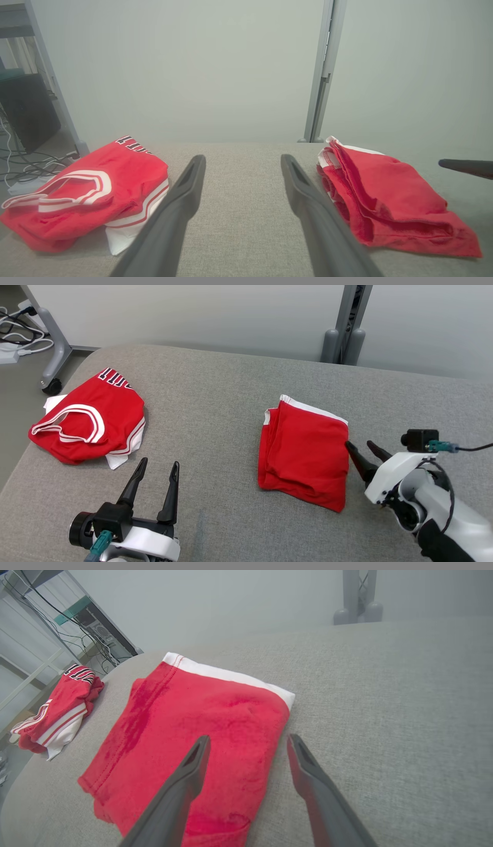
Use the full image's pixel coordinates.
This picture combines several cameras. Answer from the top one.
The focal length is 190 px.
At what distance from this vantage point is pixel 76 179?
26.1 cm

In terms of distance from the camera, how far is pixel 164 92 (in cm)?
71.1

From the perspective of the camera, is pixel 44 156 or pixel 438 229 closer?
pixel 438 229

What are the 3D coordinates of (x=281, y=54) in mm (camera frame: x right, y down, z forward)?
(123, -284, 670)

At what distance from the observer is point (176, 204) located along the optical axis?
71 mm

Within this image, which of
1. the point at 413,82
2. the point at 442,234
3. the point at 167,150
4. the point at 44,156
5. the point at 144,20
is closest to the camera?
the point at 442,234

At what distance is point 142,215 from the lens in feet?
0.71

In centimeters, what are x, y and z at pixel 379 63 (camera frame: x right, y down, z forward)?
(48.9, -26.5, 69.0)

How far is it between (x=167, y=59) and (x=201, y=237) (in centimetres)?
62.2

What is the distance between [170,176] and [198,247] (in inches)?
6.12

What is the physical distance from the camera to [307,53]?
671 mm

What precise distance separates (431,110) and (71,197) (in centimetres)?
113.8

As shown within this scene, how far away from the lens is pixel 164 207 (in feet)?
0.23

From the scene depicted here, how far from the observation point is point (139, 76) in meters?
0.68

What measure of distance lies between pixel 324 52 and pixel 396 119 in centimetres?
43.6

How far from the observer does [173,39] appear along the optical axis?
0.64m

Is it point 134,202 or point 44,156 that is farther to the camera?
point 44,156

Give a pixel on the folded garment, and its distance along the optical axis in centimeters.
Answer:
[385,196], 22.5 centimeters
